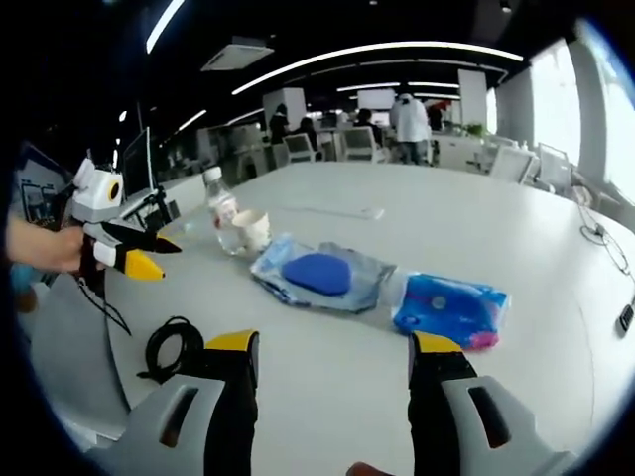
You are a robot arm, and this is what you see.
Is point (405,297) nearer to the point the photo was taken from than point (440,95)? (Y/N)
=> Y
I need to know: is point (396,121) nearer the camera than point (213,180) is? (Y/N)
=> N
For point (421,115) and point (444,352), whose distance to the camera is larger? Reply in plain English.
=> Point (421,115) lies farther out.
What distance separates point (174,191) from the camera? Reply in plain English.
=> It's roughly 1.64 m from the lens.
Estimate, in the real 3D scene, the distance from point (440,95) to point (405,297). Reply in plain English.
=> Roughly 5.71 m in a straight line.
